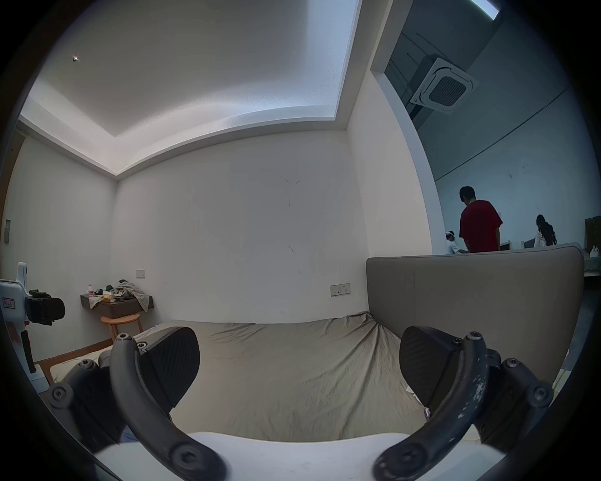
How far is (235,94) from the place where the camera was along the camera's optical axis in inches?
56.07

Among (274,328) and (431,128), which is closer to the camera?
(274,328)

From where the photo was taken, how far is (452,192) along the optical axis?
13.519 feet

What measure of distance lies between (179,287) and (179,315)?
306 mm

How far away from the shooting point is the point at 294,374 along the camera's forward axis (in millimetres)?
692

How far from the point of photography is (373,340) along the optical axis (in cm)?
92.8

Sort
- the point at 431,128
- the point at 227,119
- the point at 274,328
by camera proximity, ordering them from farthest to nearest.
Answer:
the point at 431,128 > the point at 227,119 > the point at 274,328

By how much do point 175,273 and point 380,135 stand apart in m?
2.167

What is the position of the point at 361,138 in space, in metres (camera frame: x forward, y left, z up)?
(1.323, -0.525, 0.893)

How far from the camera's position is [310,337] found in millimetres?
1119

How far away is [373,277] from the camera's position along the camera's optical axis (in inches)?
50.45

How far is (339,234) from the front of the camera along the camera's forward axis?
5.031ft

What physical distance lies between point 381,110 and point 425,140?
6030 mm

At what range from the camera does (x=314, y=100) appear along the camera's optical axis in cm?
158.0

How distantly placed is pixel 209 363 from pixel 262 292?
2.579 feet

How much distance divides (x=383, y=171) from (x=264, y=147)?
1212 mm

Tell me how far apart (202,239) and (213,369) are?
1.193 meters

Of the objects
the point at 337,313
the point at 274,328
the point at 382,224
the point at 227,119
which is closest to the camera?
the point at 382,224

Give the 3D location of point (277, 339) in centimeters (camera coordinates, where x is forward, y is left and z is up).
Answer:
(111.5, 16.2, -69.0)

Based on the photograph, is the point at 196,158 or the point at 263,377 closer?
the point at 263,377

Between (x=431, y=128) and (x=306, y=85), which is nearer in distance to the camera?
(x=306, y=85)

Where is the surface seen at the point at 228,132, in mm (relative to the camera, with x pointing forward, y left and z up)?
(1522, 748, 1122)

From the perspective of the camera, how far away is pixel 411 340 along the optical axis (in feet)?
0.233
